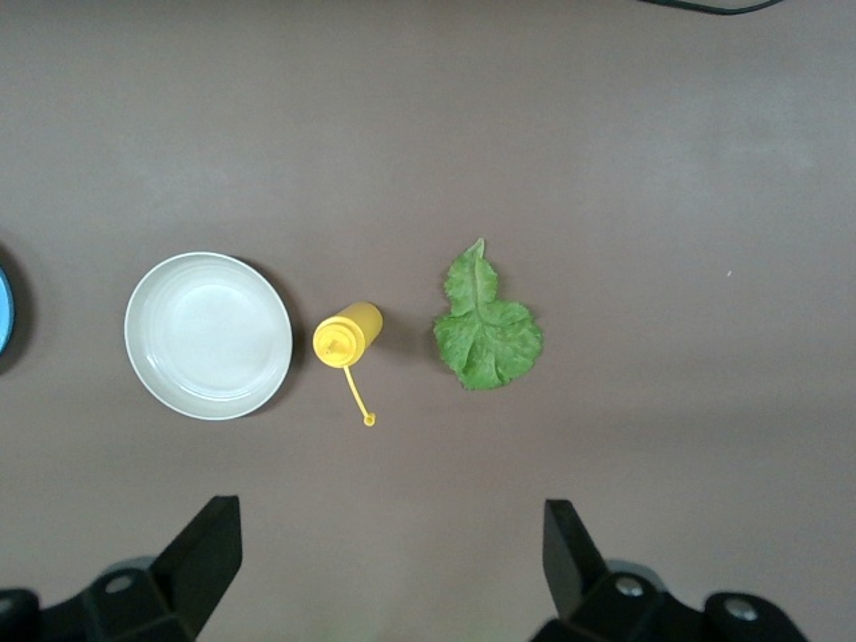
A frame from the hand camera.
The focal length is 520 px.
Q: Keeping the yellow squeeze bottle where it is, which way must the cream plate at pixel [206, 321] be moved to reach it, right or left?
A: Right
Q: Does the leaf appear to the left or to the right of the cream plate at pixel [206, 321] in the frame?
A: Right
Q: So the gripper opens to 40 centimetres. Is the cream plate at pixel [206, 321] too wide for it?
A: No
